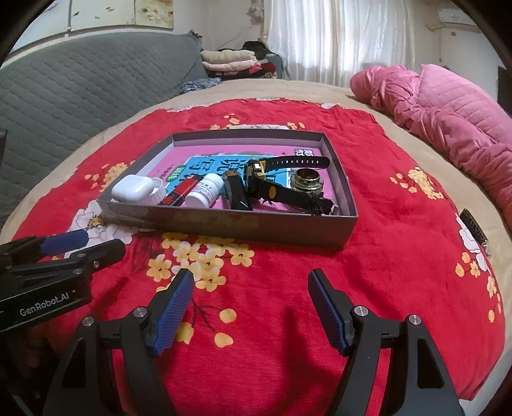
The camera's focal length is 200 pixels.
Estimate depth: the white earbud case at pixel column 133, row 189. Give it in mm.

Approx. 195 millimetres

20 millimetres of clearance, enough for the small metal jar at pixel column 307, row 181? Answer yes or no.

No

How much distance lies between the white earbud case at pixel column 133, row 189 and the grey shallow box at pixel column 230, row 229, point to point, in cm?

Approx. 12.4 centimetres

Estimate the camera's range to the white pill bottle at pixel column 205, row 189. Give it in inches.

Approx. 7.9 inches

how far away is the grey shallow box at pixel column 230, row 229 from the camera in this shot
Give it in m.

Approx. 0.184 metres

